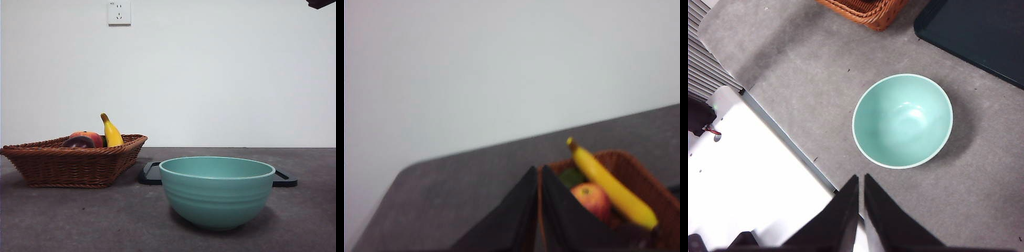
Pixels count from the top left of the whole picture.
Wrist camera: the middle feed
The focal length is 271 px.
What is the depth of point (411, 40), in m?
0.65
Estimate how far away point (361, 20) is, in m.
0.62
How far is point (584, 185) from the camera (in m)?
0.42
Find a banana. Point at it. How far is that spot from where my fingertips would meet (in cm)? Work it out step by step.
Where the fingertips would meet: at (541, 174), depth: about 12.3 cm
Banana: at (613, 189), depth: about 43.7 cm
Ahead = object depth - fingertip depth = 43.7 - 12.3 = 31.4 cm
Right of the fingertips: about 11.7 cm
Down from the fingertips: about 10.0 cm
Distance = sqrt(ahead^2 + right^2 + down^2) = sqrt(31.4^2 + 11.7^2 + 10.0^2) = 35.0 cm
